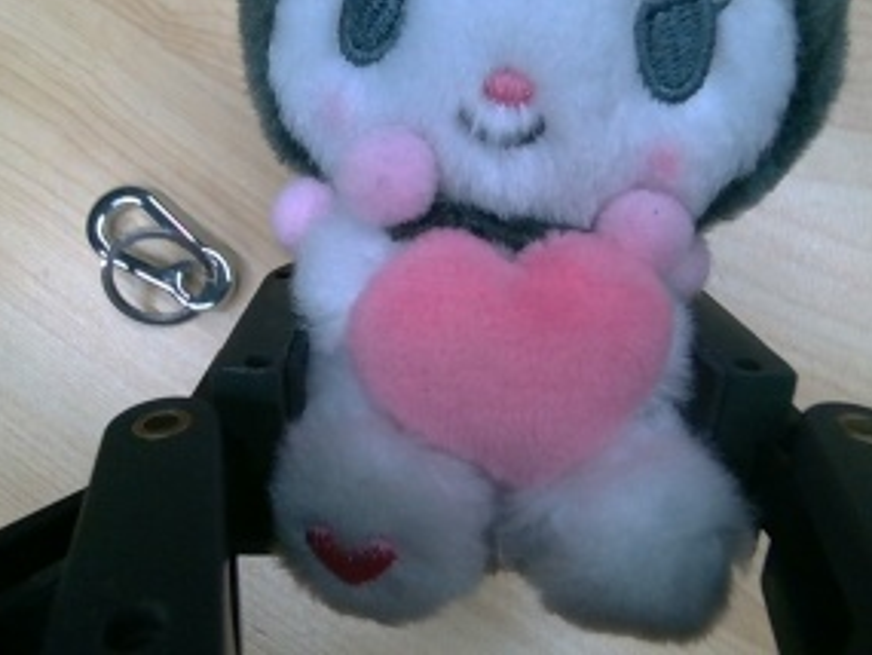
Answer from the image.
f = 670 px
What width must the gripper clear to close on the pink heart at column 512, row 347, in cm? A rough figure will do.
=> 3 centimetres
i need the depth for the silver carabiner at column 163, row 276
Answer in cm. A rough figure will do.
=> 19 centimetres
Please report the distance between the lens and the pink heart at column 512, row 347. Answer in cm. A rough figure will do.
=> 7 centimetres
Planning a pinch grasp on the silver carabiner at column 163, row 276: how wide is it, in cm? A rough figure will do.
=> 3 centimetres
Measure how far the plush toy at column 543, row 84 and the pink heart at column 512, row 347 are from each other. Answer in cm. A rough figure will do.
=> 3 centimetres
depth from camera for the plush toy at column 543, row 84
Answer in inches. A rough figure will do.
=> 3 inches
